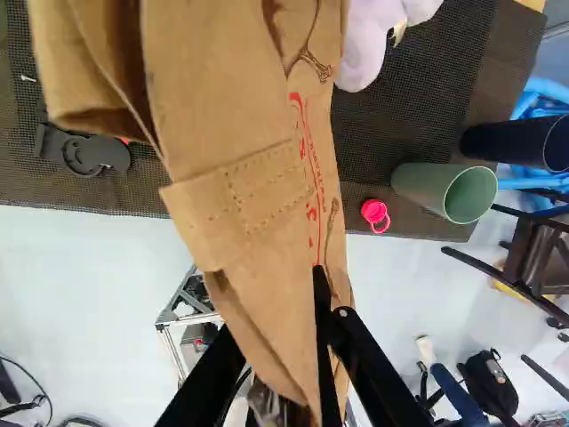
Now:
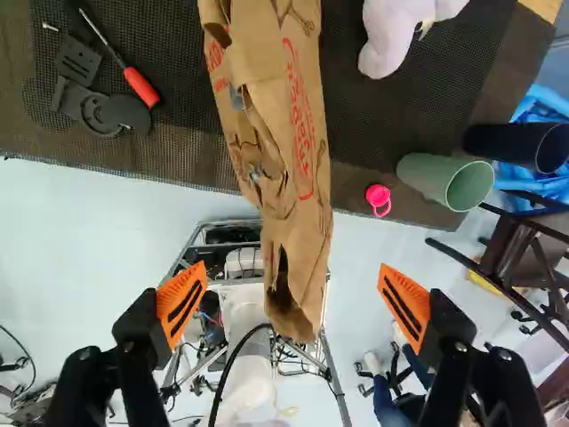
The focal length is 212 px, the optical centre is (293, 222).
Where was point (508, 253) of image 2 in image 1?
[533, 258]
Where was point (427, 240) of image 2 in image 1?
[443, 249]
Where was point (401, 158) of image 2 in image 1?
[394, 169]
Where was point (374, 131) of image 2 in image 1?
[361, 144]
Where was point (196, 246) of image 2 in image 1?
[198, 275]
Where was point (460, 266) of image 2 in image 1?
[483, 274]
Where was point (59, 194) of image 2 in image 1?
[67, 231]
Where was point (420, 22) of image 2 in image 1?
[392, 28]
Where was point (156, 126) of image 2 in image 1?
[136, 163]
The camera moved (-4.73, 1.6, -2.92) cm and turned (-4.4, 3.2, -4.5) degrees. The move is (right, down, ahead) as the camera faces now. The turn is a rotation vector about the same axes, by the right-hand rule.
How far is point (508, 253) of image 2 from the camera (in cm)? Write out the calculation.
Match in image 1: (533, 258)
Lens distortion: too large to triangulate
Estimated depth ~ 100.5 cm
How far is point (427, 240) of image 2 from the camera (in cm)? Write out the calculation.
Match in image 1: (443, 249)
Lens distortion: small
Corrected for the turn = (443, 249) rotated by (4.4, -3.2, 4.5) degrees = (423, 243)
Shift in x = 423 - 427 = -4 px, too small to triangulate
Estimated depth ~ 144.8 cm
